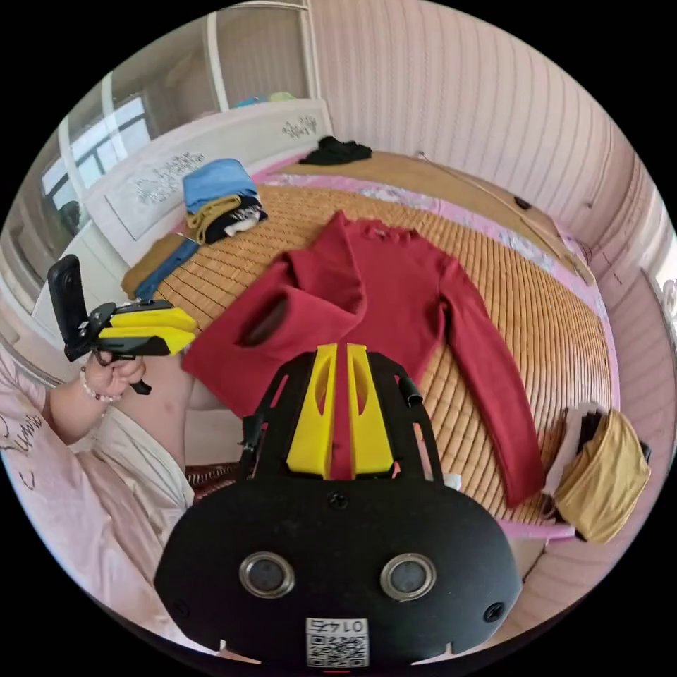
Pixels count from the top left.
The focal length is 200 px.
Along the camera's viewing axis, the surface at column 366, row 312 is 16.5 inches out.
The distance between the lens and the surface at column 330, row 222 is 21.3 inches.
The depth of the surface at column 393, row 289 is 17.7 inches.
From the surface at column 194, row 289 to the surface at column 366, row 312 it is 21.2 inches.
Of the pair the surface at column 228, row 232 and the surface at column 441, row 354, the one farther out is the surface at column 228, row 232.
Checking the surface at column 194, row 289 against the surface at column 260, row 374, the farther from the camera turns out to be the surface at column 194, row 289.
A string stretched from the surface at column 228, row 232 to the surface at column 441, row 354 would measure 31.3 inches.
